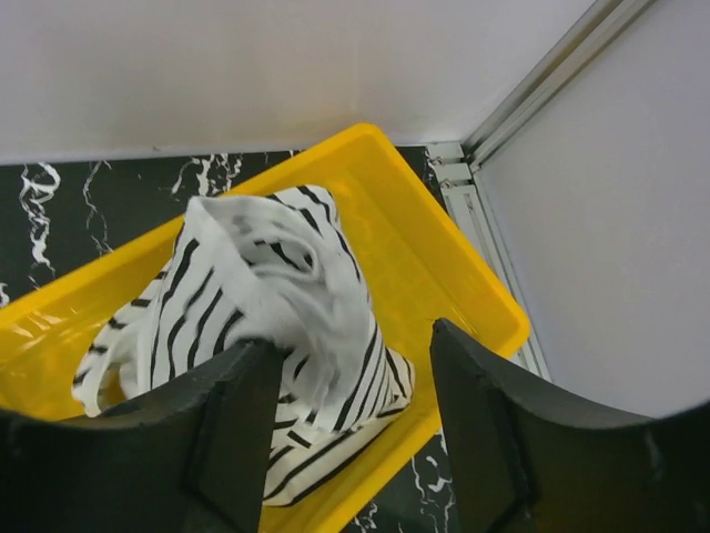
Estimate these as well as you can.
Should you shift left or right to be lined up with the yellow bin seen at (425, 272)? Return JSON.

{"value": "right"}

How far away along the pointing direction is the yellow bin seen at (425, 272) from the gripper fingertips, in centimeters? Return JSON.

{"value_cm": 20.5}

